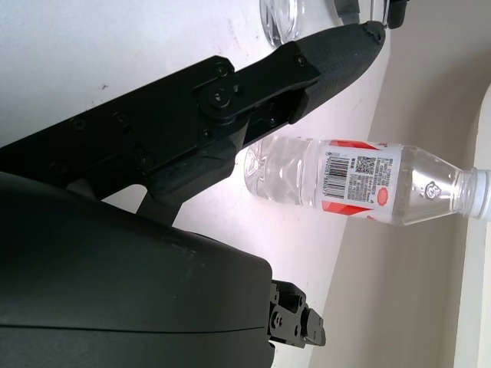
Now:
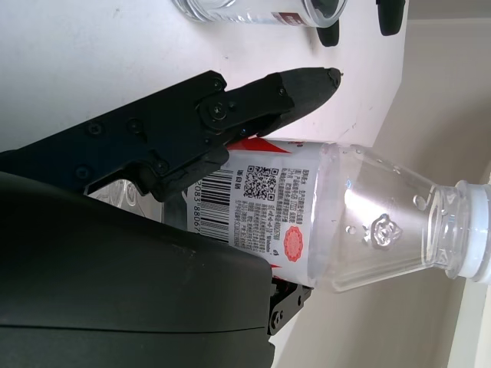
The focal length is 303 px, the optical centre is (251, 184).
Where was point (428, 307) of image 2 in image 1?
[443, 248]
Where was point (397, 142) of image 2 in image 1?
[396, 109]
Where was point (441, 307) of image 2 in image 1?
[454, 247]
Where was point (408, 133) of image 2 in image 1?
[405, 100]
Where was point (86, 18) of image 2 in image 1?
[241, 64]
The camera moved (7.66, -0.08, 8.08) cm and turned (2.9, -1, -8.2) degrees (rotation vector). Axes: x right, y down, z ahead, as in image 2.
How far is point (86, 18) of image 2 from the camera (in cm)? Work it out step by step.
Same point in image 1: (241, 64)
Lens distortion: small
Corrected for the turn = (241, 64) rotated by (-2.9, 1, 8.2) degrees = (262, 82)
Shift in x = 262 - 86 = 176 px
Pixels from centre = 262 - 251 = 11 px
Depth = (focal length * move right - pixels from centre * move ahead) / shift = (303 * 7.66 - 11 * 8.08) / 176 = (2320.98 - 88.88) / 176 = 2232.1 / 176 = 12.7 cm
